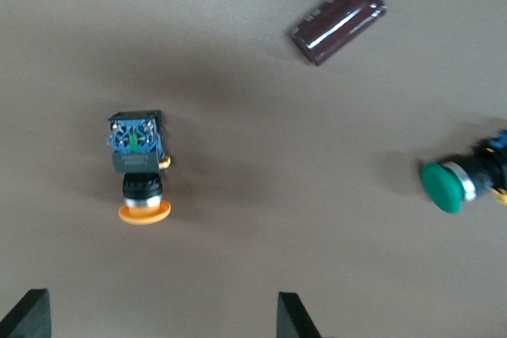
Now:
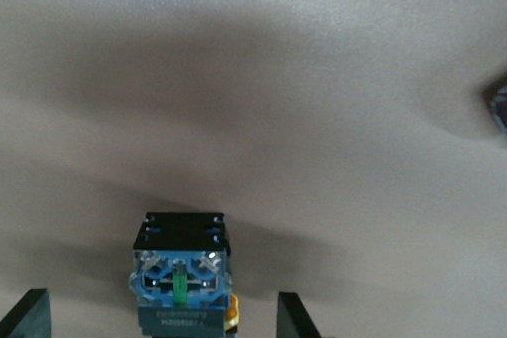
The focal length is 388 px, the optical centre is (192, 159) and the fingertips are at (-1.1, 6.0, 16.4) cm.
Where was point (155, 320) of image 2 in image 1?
[121, 162]
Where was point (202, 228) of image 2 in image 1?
[146, 113]
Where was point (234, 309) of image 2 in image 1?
[166, 159]
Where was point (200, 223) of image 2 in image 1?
[145, 112]
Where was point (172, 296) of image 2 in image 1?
[129, 148]
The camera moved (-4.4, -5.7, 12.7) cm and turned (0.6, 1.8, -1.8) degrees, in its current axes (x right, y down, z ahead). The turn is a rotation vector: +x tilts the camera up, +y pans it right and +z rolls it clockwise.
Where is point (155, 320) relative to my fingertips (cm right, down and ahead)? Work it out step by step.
Same point in image 1: (121, 162)
Lens distortion: small
Without the rotation = (121, 162) rotated by (-0.6, -1.8, 1.8) degrees = (108, 164)
Parallax in y = 164 - 320 = -156 px
Pixels from centre = 164 - 159 = 5 px
Depth = (focal length * move down - pixels from centre * move ahead) / parallax = (388 * (-5.7) - 5 * 12.7) / (-156) = (-2211.6 - 63.5) / (-156) = -2275.1 / (-156) = 14.6 cm
Right of the camera = (x - centre x) * depth / focal length = (155 - 192) * 14.6 / 388 = -1.4 cm
Down from the camera = (y - centre y) * depth / focal length = (320 - 159) * 14.6 / 388 = 6.1 cm
From the fingertips = (right, down, depth) - fingertips = (-1.4, 6.1, 14.6) - (-1.1, 6.0, 16.4) = (-0.3, 0.1, -1.8) cm
Between the fingers? yes
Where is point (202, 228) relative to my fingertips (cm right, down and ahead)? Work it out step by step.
Same point in image 1: (146, 113)
Lens distortion: small
Without the rotation = (146, 113) rotated by (-0.6, -1.8, 1.8) degrees = (135, 115)
Parallax in y = 115 - 228 = -113 px
Pixels from centre = 115 - 159 = -44 px
Depth = (focal length * move down - pixels from centre * move ahead) / parallax = (388 * (-5.7) - (-44) * 12.7) / (-113) = (-2211.6 - (-558.8)) / (-113) = -1652.8 / (-113) = 14.6 cm
Right of the camera = (x - centre x) * depth / focal length = (202 - 192) * 14.6 / 388 = 0.4 cm
Down from the camera = (y - centre y) * depth / focal length = (228 - 159) * 14.6 / 388 = 2.6 cm
From the fingertips = (right, down, depth) - fingertips = (0.4, 2.6, 14.6) - (-1.1, 6.0, 16.4) = (1.5, -3.4, -1.8) cm
Between the fingers? no
